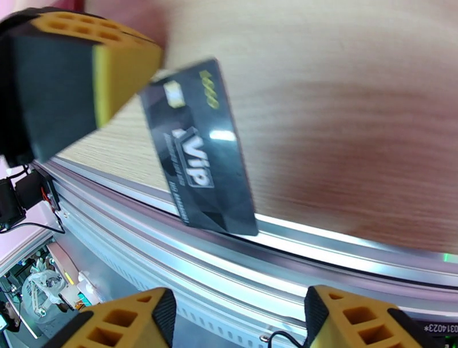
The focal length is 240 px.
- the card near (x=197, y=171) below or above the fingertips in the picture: Above.
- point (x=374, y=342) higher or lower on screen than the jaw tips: Lower.
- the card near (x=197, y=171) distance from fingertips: 6 cm.
